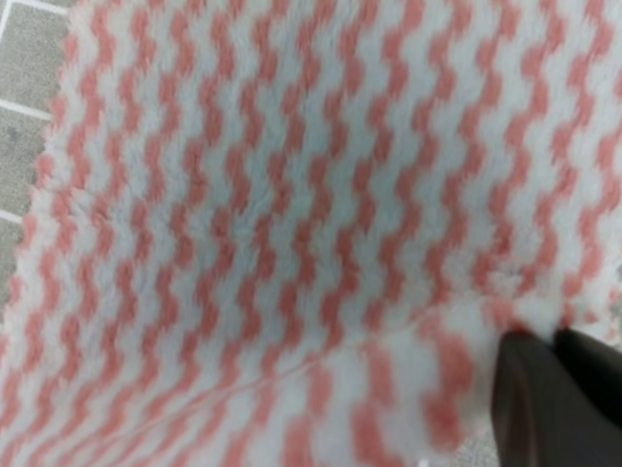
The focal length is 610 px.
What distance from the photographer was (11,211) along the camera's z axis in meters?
0.22

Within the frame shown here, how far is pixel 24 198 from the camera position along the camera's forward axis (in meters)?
0.22

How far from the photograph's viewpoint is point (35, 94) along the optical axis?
0.23m

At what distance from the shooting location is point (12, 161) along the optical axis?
0.22 m

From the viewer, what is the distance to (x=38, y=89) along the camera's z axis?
22.5 centimetres
